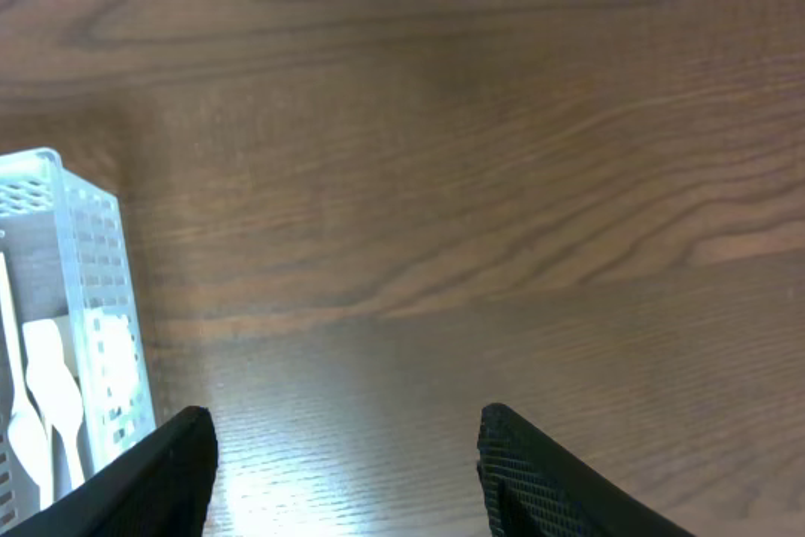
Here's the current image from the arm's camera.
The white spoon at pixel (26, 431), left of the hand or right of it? Left.
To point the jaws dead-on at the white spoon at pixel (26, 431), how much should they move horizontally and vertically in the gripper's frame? Left 0.223 m and down 0.177 m.
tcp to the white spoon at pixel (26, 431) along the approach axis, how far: Approximately 0.187 m.
